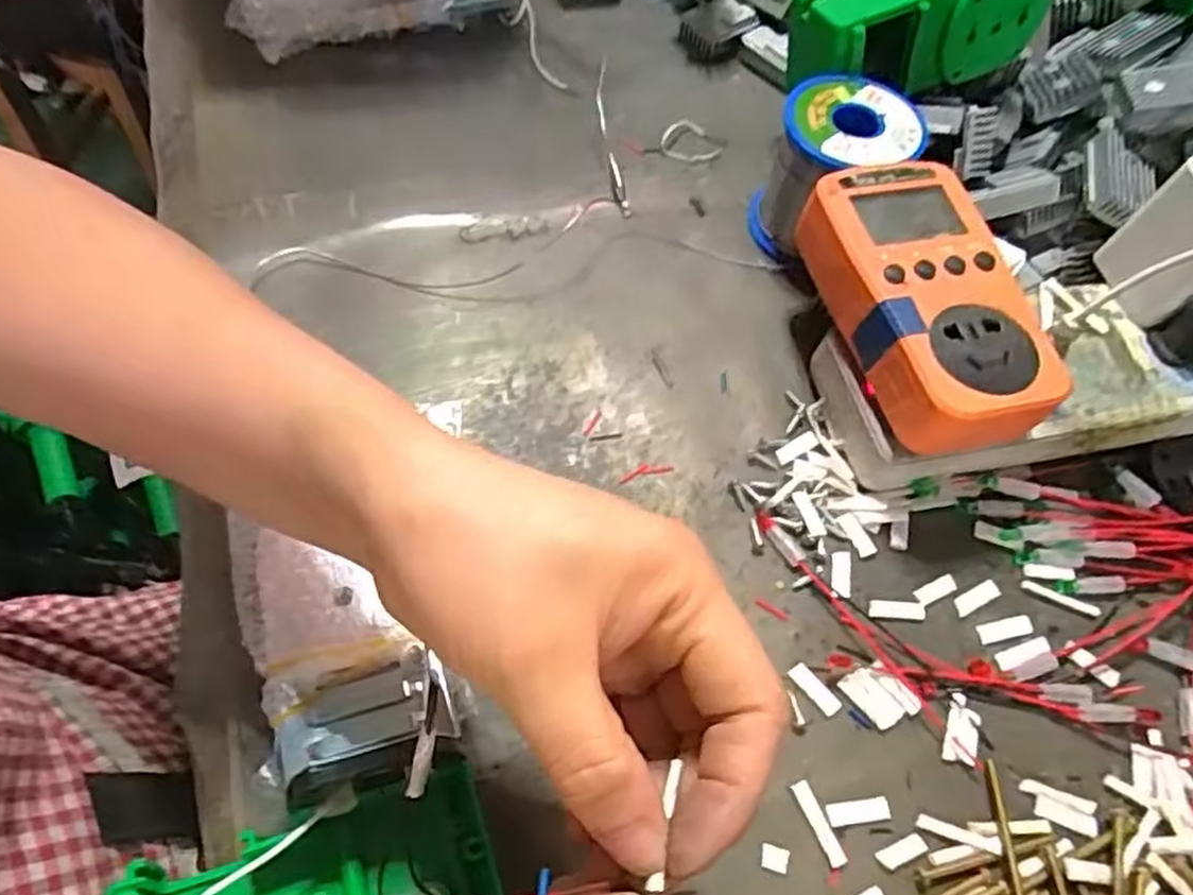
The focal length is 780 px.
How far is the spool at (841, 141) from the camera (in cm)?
39.1
